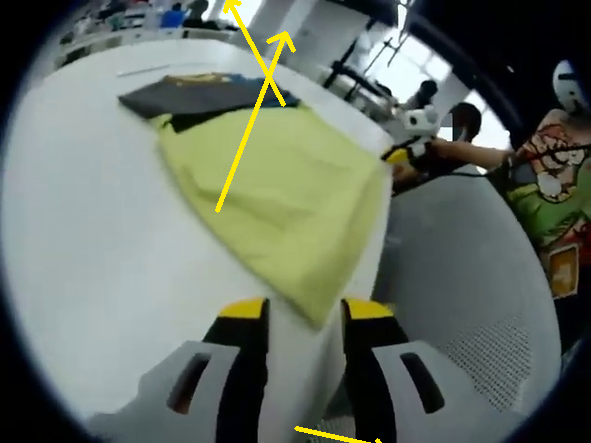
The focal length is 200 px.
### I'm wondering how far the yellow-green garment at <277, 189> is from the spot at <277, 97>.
26.0 cm.

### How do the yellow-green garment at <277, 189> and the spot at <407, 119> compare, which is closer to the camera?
The yellow-green garment at <277, 189>.

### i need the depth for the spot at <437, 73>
261.3 cm.

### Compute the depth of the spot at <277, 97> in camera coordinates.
33.8 cm.

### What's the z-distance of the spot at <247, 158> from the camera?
19.6 cm.

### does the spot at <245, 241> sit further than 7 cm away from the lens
Yes.

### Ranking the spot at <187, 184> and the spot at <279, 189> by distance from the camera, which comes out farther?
The spot at <279, 189>.

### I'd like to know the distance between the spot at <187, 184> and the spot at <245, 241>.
6.9 cm.

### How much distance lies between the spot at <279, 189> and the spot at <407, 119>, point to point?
39.4 cm.

